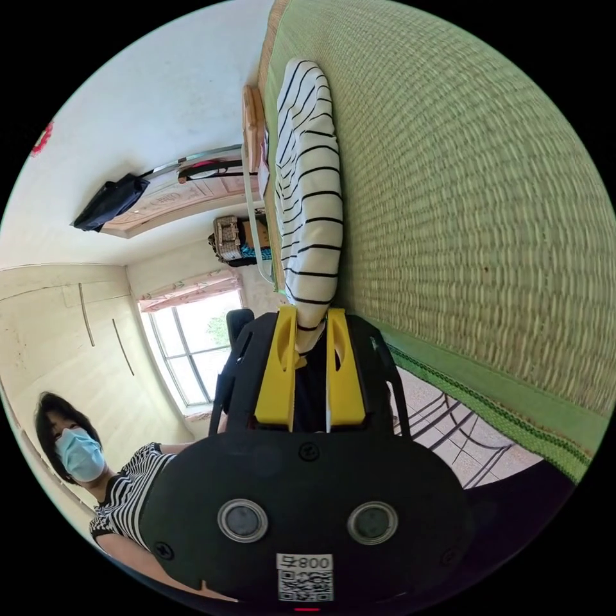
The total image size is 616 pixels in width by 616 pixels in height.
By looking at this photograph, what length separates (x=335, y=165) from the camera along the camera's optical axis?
13.6cm

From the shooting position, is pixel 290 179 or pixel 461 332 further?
pixel 290 179

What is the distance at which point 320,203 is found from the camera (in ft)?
0.450

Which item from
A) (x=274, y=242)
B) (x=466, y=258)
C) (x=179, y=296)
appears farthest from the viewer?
(x=179, y=296)

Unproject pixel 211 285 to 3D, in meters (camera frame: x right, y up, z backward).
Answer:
(-1.574, 0.444, -2.577)

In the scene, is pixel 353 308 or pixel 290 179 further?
pixel 290 179

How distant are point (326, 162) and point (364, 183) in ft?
0.151

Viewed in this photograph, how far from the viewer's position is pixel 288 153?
252 mm

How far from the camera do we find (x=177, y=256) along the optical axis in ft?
7.661

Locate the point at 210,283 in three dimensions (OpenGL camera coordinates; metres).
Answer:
(-1.584, 0.461, -2.552)

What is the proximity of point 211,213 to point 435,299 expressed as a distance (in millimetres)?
2319

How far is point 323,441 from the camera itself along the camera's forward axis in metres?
0.047

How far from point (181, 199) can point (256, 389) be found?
6.748 feet

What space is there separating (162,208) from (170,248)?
120.9 cm

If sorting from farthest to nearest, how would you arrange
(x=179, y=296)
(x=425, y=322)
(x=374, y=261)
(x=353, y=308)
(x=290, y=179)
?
(x=179, y=296) → (x=290, y=179) → (x=353, y=308) → (x=374, y=261) → (x=425, y=322)

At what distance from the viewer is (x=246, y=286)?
2.782 meters

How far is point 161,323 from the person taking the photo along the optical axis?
2.640m

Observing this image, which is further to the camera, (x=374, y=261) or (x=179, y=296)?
(x=179, y=296)

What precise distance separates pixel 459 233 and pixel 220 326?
10.919 ft

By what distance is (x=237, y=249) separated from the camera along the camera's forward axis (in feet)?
6.738

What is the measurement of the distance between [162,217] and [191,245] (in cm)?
96.0

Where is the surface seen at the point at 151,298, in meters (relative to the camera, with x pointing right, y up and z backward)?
(-2.682, 0.261, -2.333)

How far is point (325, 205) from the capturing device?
0.450 ft
